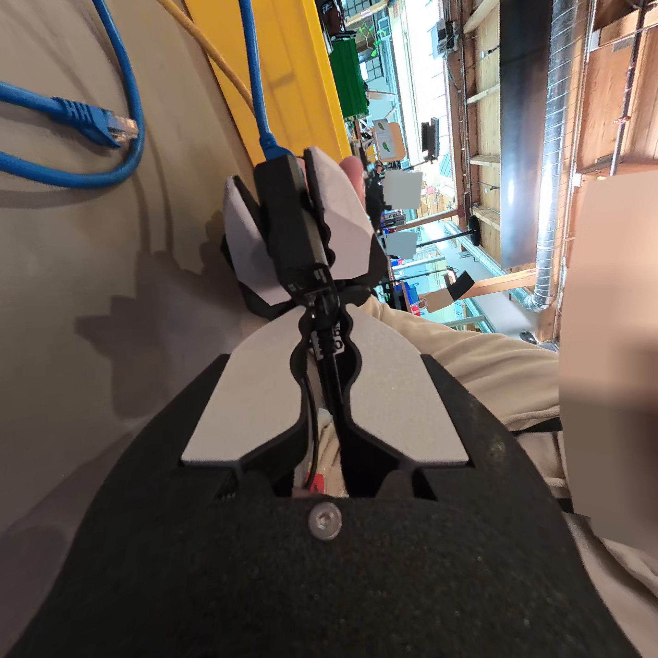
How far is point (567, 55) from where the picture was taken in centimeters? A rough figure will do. 255
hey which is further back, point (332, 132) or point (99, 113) point (332, 132)
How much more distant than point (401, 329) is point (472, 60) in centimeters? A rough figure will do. 449
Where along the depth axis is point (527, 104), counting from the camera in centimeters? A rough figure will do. 321
